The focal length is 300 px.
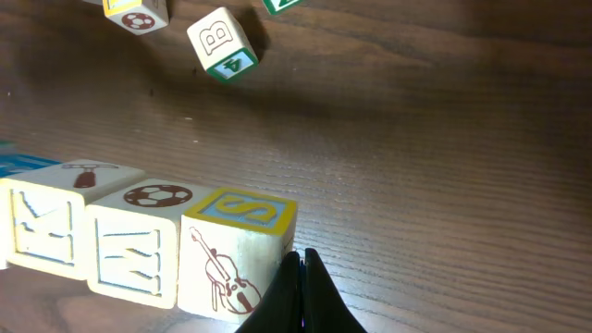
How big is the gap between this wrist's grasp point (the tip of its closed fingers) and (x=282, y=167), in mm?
114

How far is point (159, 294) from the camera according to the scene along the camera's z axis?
0.088 m

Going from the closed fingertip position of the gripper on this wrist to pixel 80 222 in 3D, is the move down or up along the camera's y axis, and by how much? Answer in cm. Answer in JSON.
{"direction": "up", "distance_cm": 1.7}

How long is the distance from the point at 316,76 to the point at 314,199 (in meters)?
0.082

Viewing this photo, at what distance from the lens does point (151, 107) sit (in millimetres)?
224

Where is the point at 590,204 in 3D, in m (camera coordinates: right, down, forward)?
(0.167, 0.022, 0.167)

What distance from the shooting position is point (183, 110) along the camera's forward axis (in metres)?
0.219

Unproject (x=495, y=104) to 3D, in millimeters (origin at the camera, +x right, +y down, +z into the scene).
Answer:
(120, -36, 177)

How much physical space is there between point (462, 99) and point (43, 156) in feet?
1.038

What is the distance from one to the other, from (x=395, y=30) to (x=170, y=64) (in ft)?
0.523

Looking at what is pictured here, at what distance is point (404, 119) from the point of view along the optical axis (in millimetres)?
188

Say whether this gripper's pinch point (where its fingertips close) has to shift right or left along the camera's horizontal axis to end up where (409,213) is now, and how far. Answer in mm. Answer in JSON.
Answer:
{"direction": "right", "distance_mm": 73}

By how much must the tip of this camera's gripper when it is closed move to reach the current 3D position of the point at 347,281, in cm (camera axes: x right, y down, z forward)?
(3.5, 4.1, 9.9)

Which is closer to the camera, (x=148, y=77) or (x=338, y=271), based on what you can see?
(x=338, y=271)

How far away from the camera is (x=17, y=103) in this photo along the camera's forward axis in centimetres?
25.1

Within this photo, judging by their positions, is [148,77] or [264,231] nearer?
[264,231]

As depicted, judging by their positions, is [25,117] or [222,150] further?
[25,117]

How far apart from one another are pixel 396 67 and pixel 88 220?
0.587ft

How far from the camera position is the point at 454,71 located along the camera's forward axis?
18.2cm

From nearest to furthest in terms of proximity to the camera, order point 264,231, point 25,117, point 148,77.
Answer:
point 264,231
point 148,77
point 25,117

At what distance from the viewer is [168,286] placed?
86 millimetres

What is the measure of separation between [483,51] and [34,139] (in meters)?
0.339

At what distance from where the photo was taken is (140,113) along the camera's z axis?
0.226 meters

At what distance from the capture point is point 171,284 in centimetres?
8.6

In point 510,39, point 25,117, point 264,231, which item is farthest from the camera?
point 25,117

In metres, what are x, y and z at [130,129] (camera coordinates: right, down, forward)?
(-0.124, -0.027, 0.228)

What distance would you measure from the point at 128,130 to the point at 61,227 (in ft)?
0.490
